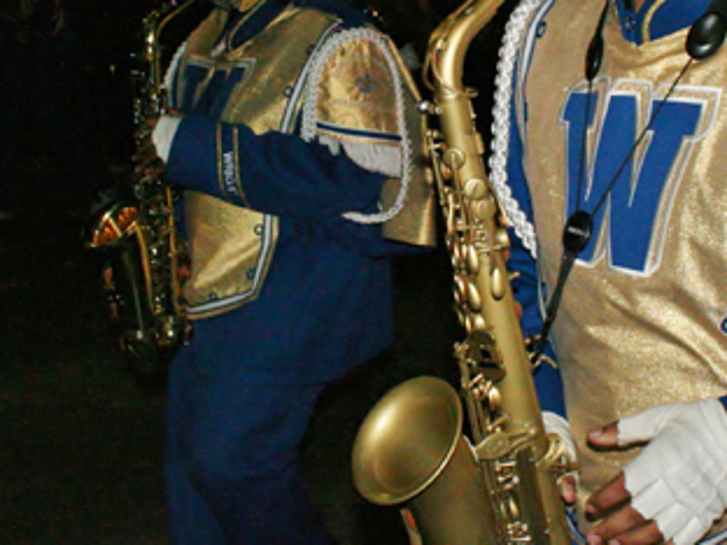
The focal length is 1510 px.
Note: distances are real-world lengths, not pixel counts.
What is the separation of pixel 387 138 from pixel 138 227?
0.80 meters

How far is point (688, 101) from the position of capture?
2.26 metres

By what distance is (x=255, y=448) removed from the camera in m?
3.95

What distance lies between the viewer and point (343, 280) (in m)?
4.06

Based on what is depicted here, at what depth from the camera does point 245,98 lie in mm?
3994

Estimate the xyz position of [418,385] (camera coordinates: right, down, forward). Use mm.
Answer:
(84, 171, 2328)

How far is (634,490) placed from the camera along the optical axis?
209cm

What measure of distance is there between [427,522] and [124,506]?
359 centimetres

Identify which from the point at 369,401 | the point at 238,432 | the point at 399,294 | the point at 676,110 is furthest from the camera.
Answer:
the point at 399,294

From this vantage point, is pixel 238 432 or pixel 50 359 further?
pixel 50 359

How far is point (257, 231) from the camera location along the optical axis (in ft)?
12.9

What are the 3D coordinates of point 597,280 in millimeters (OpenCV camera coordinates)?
(361, 13, 2325)

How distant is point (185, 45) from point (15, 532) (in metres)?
2.11

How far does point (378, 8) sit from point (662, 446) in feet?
24.7

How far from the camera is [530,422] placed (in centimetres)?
234

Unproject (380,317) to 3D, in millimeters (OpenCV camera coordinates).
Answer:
(50, 124, 4215)

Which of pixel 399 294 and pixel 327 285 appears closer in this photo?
pixel 327 285

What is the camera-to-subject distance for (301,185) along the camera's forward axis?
3.78 metres

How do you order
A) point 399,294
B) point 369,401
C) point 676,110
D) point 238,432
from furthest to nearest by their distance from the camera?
point 399,294, point 369,401, point 238,432, point 676,110

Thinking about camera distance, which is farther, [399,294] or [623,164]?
[399,294]

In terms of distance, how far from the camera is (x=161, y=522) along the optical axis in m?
5.61

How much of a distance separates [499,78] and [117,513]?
3.40m

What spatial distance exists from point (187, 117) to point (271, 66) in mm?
293
